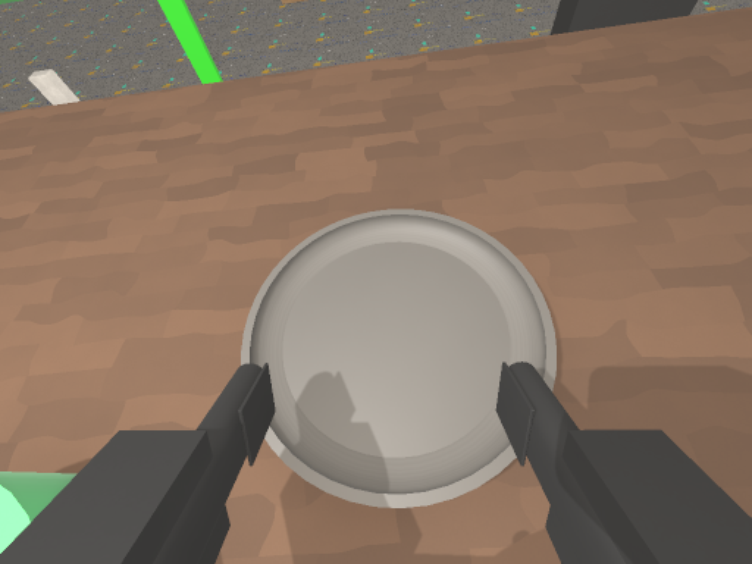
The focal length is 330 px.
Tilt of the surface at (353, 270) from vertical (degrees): 90
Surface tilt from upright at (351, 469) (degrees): 64
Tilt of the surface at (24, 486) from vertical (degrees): 0
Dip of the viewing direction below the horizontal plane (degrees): 58
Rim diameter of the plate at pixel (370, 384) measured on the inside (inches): 5
